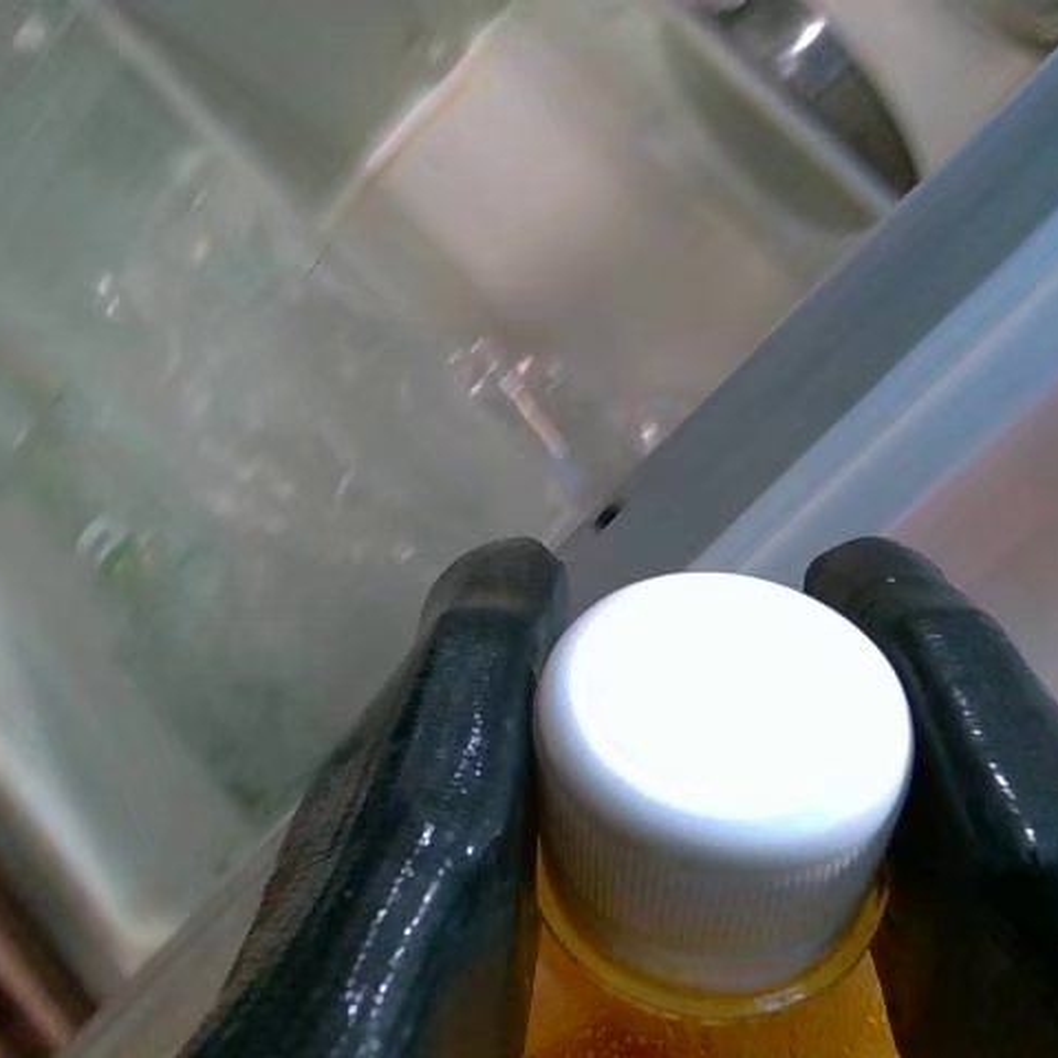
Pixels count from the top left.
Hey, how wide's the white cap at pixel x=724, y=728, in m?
0.026 meters
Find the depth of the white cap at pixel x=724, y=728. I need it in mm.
64 millimeters
